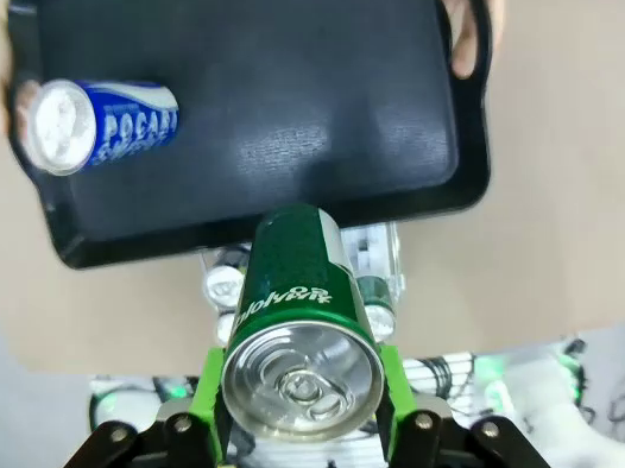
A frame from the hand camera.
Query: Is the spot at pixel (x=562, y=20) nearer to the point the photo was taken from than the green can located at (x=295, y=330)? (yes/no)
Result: No
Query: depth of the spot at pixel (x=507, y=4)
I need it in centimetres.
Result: Approximately 44.2 cm
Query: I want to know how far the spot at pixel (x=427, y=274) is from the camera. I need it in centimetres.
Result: Approximately 56.4 cm
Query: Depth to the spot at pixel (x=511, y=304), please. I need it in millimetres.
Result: Approximately 572 mm
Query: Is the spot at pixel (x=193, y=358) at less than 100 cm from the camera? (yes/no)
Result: Yes
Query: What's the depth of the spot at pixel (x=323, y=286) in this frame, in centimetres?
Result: Approximately 13.4 cm
